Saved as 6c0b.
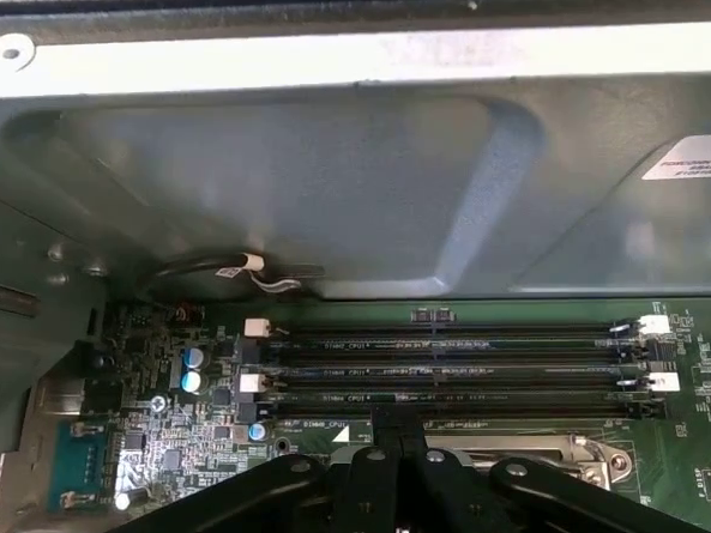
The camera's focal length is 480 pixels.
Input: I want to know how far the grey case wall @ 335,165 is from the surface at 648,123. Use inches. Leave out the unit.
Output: 2.2
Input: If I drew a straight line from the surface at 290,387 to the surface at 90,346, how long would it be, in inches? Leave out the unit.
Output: 3.2
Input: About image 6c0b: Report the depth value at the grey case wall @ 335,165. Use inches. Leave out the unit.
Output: 3.8
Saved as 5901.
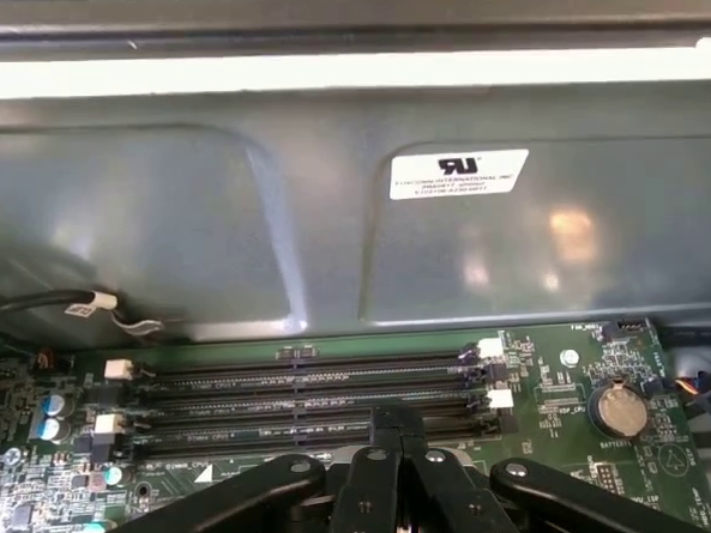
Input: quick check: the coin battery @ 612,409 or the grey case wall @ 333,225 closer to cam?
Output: grey case wall
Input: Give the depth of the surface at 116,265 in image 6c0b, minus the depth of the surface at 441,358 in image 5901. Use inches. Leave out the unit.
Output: -1.9
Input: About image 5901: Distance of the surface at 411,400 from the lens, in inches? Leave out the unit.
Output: 7.6
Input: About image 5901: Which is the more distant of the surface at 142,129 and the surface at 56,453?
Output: surface at 56,453
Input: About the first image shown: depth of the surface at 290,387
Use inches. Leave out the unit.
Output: 7.2
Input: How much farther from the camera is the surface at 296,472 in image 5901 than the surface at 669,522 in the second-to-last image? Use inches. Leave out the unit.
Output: 0.8
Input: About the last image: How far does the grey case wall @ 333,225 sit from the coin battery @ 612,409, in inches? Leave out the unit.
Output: 5.7
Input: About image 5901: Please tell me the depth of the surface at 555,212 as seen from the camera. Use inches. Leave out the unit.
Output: 5.0
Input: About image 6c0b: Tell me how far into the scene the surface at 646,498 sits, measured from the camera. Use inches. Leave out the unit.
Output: 6.6
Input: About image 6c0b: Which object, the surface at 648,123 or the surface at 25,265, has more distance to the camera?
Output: surface at 25,265
